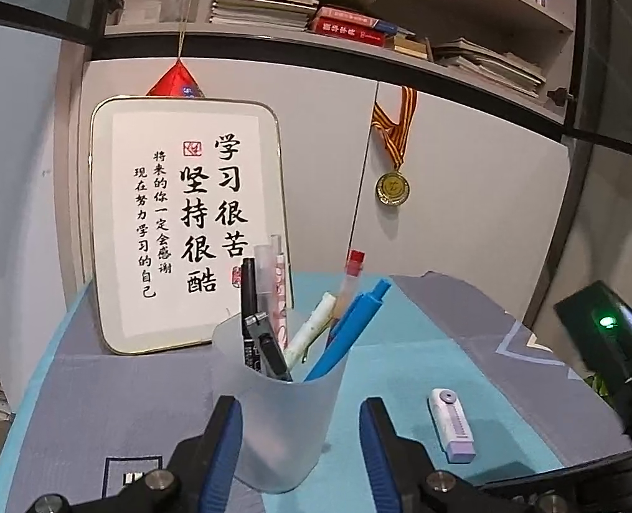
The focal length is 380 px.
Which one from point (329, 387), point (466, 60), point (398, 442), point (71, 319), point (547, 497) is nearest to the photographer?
point (547, 497)

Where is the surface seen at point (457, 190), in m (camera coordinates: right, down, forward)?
(0.286, -0.141, 0.735)

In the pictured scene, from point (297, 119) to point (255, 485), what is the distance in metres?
0.57

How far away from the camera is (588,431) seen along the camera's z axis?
27.9 centimetres

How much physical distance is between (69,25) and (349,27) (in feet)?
1.52

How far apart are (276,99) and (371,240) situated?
1.045 ft

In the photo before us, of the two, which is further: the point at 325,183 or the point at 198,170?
the point at 325,183

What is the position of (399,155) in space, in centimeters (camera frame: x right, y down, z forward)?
(15.1, -18.6, 67.0)

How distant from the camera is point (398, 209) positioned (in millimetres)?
725

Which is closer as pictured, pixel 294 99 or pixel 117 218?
pixel 117 218

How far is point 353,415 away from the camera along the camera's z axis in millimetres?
278

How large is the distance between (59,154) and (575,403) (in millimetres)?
800

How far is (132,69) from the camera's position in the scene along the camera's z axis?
0.53 meters

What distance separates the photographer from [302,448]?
193 millimetres

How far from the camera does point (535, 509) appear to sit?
58mm

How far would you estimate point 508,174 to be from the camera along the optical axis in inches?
29.33

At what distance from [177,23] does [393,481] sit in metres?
0.70

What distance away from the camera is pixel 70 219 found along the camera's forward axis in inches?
22.91

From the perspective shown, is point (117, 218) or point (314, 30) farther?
point (314, 30)

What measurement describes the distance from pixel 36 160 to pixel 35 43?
203 mm

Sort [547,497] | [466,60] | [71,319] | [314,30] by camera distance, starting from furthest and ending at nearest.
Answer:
[466,60] → [314,30] → [71,319] → [547,497]

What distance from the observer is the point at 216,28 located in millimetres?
557

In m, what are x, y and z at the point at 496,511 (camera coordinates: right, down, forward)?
(0.040, 0.053, 0.062)
